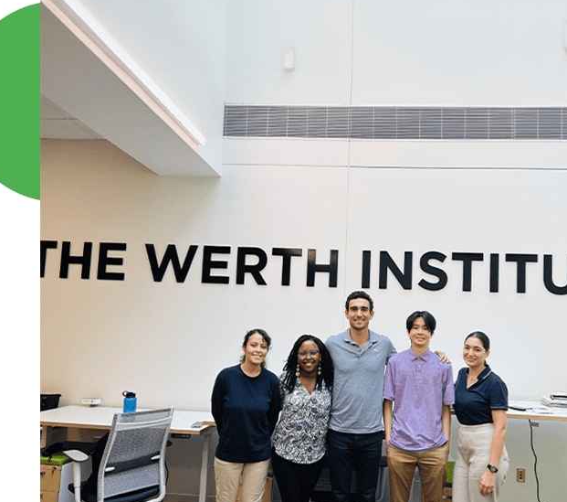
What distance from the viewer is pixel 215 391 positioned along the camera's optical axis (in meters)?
3.41

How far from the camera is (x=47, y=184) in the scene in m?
5.27

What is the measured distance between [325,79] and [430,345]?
2.65m

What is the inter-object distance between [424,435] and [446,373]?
413mm

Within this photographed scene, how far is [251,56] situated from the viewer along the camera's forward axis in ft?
17.2

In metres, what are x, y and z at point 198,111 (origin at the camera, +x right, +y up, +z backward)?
(-0.68, 1.13, -4.43)

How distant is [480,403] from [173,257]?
3.05 metres

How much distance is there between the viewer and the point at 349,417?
333cm

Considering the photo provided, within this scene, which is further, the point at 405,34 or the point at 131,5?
the point at 405,34

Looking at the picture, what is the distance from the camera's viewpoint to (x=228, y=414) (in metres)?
3.31

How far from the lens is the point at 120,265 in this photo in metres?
5.12

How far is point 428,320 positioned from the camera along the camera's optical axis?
334 centimetres

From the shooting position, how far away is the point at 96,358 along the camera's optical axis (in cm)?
504

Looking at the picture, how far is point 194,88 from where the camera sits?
4362 millimetres

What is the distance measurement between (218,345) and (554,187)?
3.32 meters

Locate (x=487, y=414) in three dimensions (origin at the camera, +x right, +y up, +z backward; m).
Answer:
(1.21, -0.97, -3.11)

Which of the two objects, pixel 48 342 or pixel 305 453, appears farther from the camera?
pixel 48 342

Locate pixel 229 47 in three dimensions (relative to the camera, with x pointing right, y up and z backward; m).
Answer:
(-0.51, 1.96, -5.28)

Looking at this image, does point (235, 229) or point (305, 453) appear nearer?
point (305, 453)

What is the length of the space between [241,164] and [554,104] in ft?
9.53

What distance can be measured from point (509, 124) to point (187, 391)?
379 cm
